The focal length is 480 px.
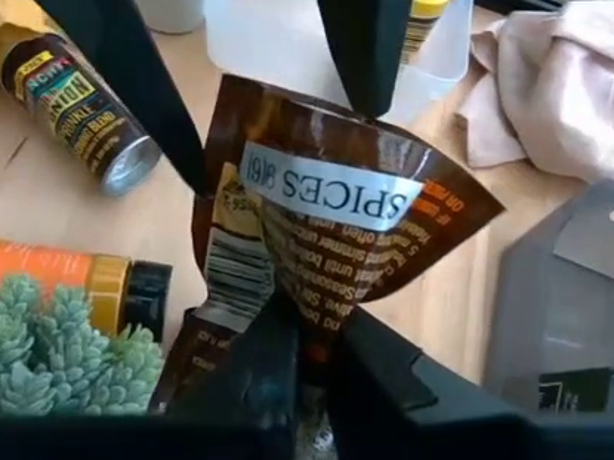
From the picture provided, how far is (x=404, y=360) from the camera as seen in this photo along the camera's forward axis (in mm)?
75

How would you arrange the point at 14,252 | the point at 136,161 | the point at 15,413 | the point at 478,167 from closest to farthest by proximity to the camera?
the point at 15,413
the point at 14,252
the point at 136,161
the point at 478,167

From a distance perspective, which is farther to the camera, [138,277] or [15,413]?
[138,277]

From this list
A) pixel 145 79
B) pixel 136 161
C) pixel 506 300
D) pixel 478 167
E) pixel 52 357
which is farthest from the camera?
pixel 478 167

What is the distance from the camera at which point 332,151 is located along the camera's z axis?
0.265ft

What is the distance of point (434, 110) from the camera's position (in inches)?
16.08

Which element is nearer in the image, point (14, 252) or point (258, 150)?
point (258, 150)

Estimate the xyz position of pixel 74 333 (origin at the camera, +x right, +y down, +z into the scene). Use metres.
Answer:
(-0.086, 0.038, 0.170)

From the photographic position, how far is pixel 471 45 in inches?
17.27

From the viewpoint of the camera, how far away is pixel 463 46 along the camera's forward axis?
0.354 meters

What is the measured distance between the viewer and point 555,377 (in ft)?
0.935

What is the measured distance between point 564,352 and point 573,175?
0.131 m

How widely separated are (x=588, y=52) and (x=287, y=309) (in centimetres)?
37.5

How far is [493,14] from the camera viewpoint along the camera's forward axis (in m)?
0.478

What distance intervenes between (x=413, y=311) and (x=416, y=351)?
261 millimetres

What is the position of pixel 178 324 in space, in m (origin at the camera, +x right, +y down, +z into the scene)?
(-0.078, 0.057, 0.286)

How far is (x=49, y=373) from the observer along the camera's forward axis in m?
0.152

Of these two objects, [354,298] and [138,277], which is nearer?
[354,298]

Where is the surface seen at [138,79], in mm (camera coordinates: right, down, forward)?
(-30, -27, 83)

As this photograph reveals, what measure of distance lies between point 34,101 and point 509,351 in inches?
12.95

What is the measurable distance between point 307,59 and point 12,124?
0.203 meters

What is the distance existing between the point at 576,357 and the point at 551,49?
0.220 meters

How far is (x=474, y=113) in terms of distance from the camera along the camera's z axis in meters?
0.400
